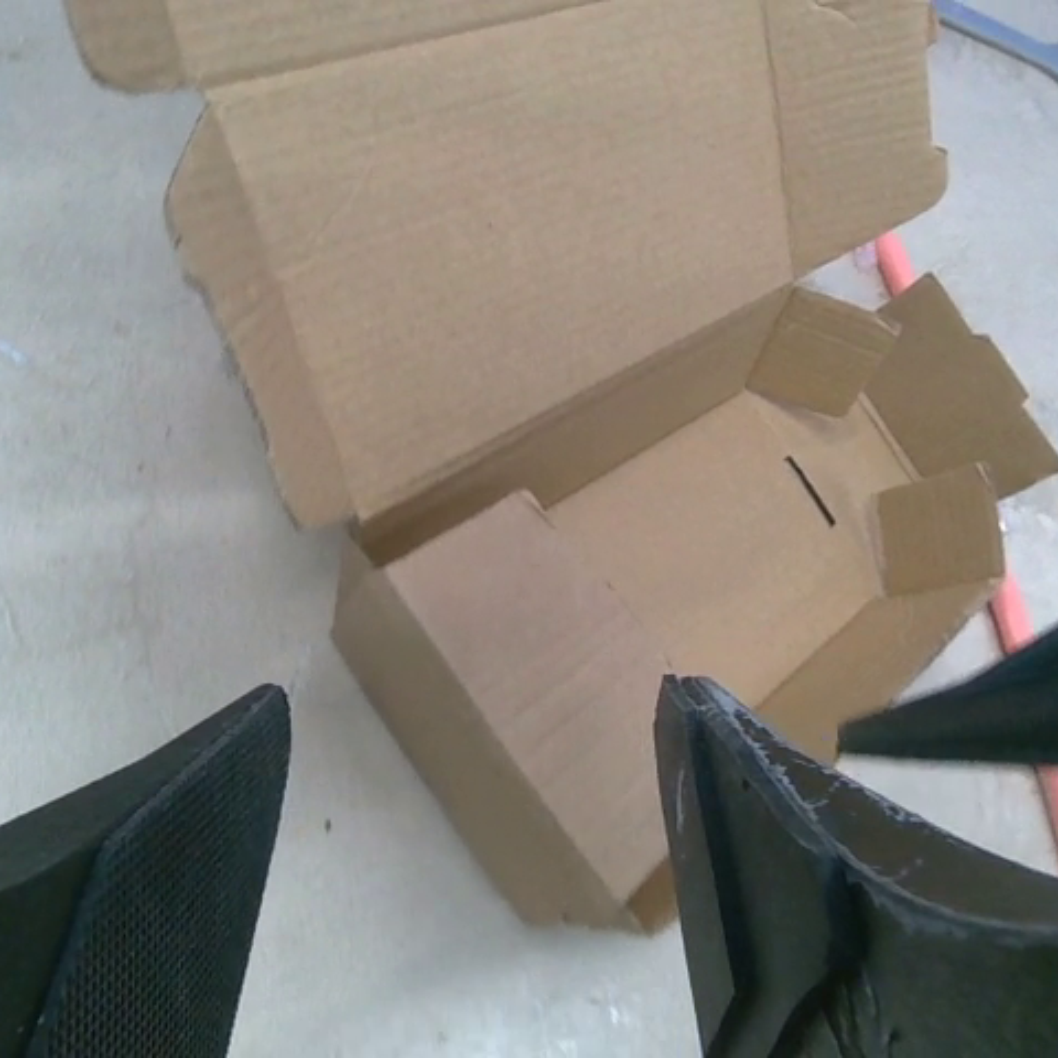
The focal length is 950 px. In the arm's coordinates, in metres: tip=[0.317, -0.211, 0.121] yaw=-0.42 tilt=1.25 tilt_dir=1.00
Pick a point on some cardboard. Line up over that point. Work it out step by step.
Cardboard: pixel (662, 463)
Spot straight below the gripper: (318, 774)
Gap right in the image ≈ 0.106 m
Gap up in the image ≈ 0.109 m
Image right, in the arm's axes = (cos(yaw), sin(yaw)) = (cos(-0.42), sin(-0.42)) = (0.913, -0.408)
Image up, in the arm's axes = (-sin(yaw), cos(yaw)) = (0.408, 0.913)
Move = gap right * image right + gap up * image up = 0.106 * (0.913, -0.408) + 0.109 * (0.408, 0.913) = (0.141, 0.056) m
Goal = tip + move = (0.317, -0.211) + (0.141, 0.056) = (0.458, -0.155) m
Distance to move = sqrt(0.141^2 + 0.056^2) = 0.152 m
Lined up already (within 0.02 m)? 0.152 >= 0.02, so no
